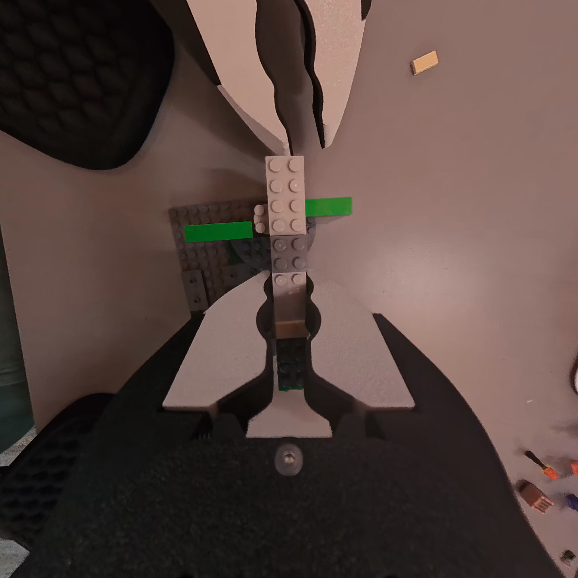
> Which is nearer to the camera, would you say: the spot at (433,342) or the spot at (304,381)? Answer in a sentence.
Pretty sure it's the spot at (304,381).
> Which is the far one, the spot at (161,499) or the spot at (188,125)? Answer in a sentence.
The spot at (188,125) is farther.
> Please tell me the depth of the spot at (413,386) as seen from the camera. Measure in inches. Answer in a sentence.
The depth is 3 in.
> What's the 3D distance the spot at (188,125) to the spot at (407,123), in inches? Answer in a sentence.
I'd say 6 in.
> how far is it the spot at (433,342) to the spot at (413,386)
Measure in inches. Tell me briefly.
Estimated: 7 in.
> what is distance of the spot at (352,271) to the camera
Measure in inches. Answer in a sentence.
It's 8 in away.
> Camera-to-spot at (407,123) range, in inches? Tell me briefly.
About 7 in from the camera.
